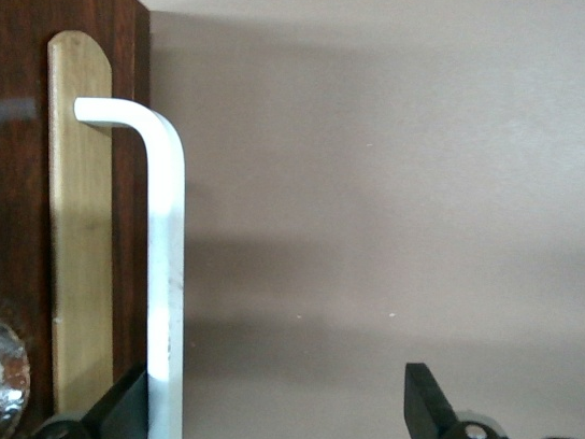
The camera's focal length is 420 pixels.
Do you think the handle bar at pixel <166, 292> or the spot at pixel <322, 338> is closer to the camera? The handle bar at pixel <166, 292>
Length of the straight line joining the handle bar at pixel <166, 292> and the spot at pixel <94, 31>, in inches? 3.7 inches
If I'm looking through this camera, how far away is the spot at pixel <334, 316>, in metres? 0.275 metres
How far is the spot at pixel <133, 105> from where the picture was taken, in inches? 5.2 inches
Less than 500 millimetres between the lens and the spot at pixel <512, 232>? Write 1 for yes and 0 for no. 1
